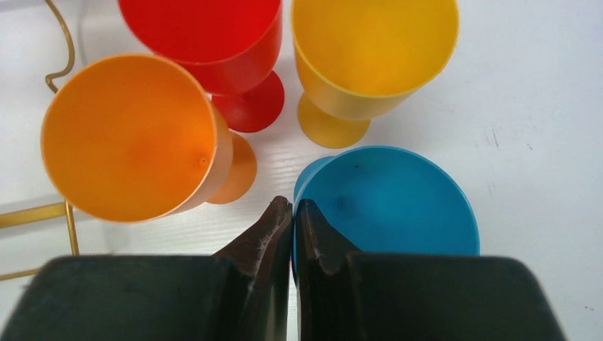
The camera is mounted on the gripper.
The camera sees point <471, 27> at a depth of 32.0cm.
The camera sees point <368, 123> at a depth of 30.9cm.
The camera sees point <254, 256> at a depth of 7.9cm.
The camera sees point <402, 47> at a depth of 19.7cm.
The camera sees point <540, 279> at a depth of 29.8cm.
